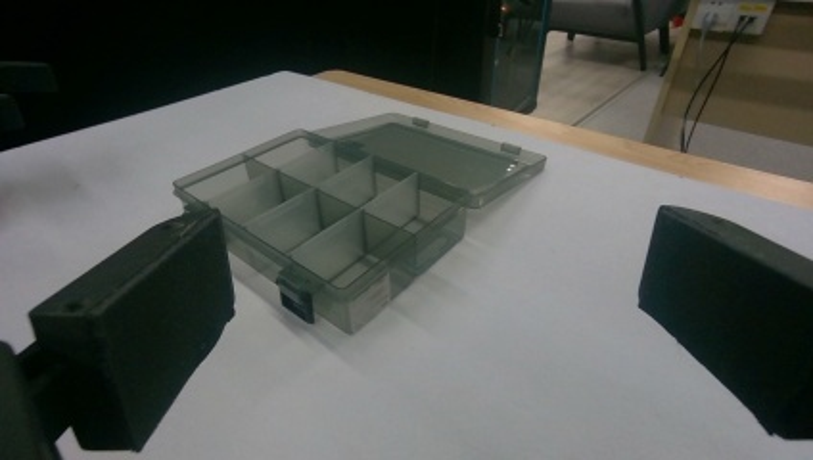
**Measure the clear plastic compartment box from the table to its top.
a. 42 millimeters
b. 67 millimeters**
a.

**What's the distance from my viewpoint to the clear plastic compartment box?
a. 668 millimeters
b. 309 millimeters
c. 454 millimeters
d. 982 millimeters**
b.

